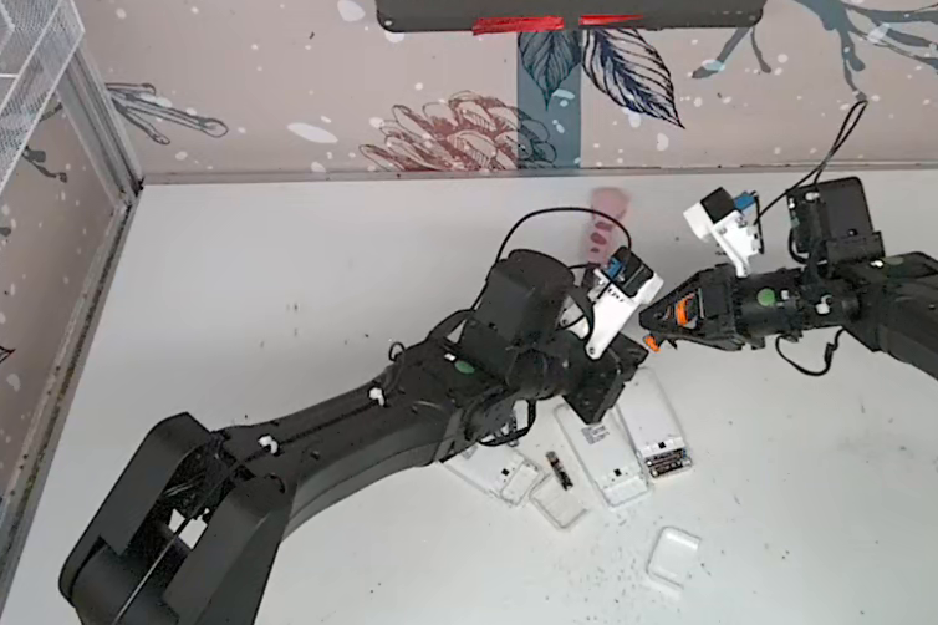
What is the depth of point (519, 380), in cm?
72.5
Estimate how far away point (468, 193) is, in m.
1.265
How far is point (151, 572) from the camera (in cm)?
44.9
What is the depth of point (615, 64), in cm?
116.7
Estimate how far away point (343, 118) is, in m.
1.217
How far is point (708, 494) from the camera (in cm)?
93.5
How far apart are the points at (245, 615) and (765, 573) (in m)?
0.575
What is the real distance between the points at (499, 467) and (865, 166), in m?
0.703
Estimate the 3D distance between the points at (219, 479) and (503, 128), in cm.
80.1
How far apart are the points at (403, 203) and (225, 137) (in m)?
0.257
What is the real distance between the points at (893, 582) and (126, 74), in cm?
105.3
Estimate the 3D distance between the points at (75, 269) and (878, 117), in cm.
108.8
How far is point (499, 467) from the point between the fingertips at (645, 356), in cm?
20.5
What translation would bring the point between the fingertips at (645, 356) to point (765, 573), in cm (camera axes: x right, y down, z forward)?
12.4, 21.7, 2.9
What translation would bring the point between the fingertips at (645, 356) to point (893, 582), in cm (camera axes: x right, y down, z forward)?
24.5, 22.1, 1.6
